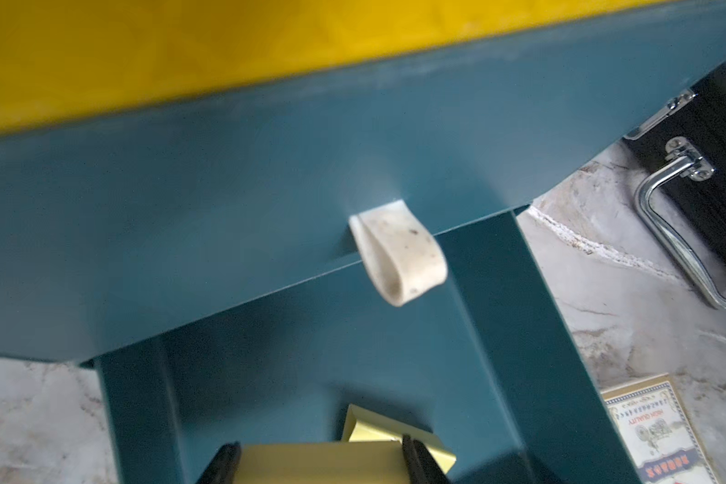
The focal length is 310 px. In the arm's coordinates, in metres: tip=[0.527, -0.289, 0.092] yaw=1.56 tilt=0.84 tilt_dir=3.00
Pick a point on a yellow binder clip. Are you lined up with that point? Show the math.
Yellow binder clip: at (316, 478)
Where the gripper would land, going straight down: (322, 458)
Error right in the picture ≈ -0.004 m
Error up in the picture ≈ -0.001 m
Picture right, in the arm's axes = (cos(yaw), sin(yaw)) = (cos(1.56), sin(1.56)) = (0.011, 1.000)
Picture up, in the arm's axes = (-sin(yaw), cos(yaw)) = (-1.000, 0.011)
Move = error right · picture right + error up · picture up = -0.004 · (0.011, 1.000) + (-0.001) · (-1.000, 0.011) = (0.001, -0.004) m
Target = tip + move = (0.527, -0.289) + (0.001, -0.004) = (0.528, -0.293) m
Distance to move = √(0.001² + (-0.004)²) = 0.004 m
Lined up (within 0.02 m)? 0.004 < 0.02, so yes
